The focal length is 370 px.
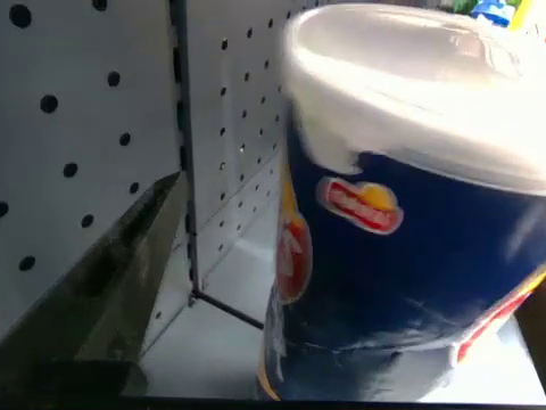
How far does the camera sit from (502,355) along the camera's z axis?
0.24 m

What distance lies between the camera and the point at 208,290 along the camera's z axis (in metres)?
0.26

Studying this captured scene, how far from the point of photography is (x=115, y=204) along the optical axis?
6.47 inches

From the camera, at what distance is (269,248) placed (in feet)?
0.95

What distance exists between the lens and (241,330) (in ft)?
0.78

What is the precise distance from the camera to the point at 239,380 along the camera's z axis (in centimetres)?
21.5
